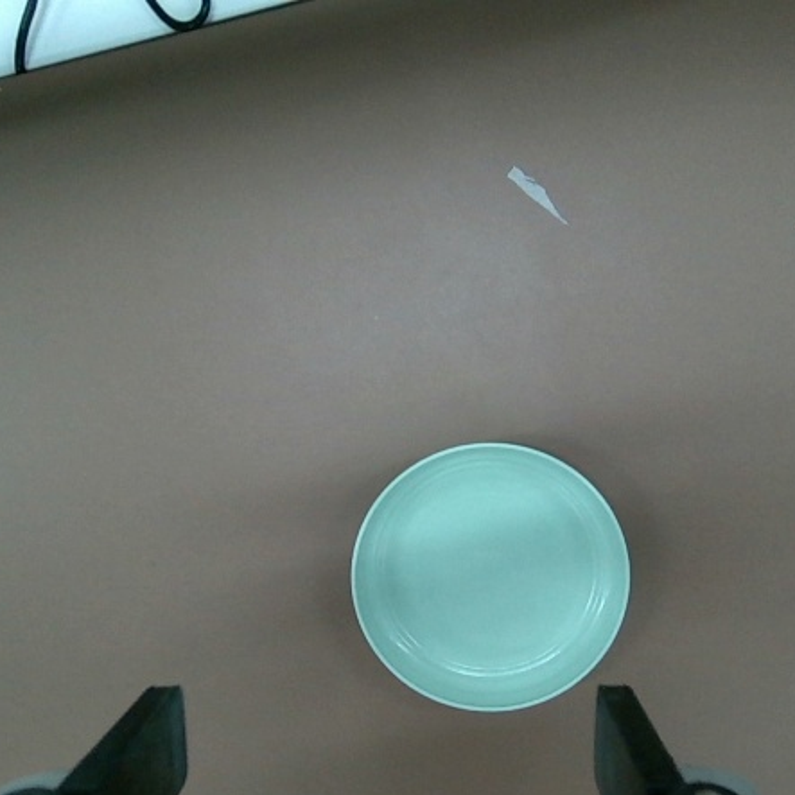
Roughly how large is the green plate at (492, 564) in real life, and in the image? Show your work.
Actual size ≈ 19.8 cm
Edges: (352, 576), (629, 576)
Size in the image = 629 − 352 = 277 px
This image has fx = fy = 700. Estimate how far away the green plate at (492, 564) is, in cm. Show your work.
Distance from the camera = focal length × actual size / size in the image = 700 × 19.8 / 277 = 50.0 cm
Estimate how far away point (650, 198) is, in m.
0.487
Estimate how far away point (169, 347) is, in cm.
51.0
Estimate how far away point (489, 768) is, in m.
0.537
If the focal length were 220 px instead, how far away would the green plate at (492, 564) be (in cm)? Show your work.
Distance from the camera = focal length × actual size / size in the image = 220 × 19.8 / 277 = 15.7 cm
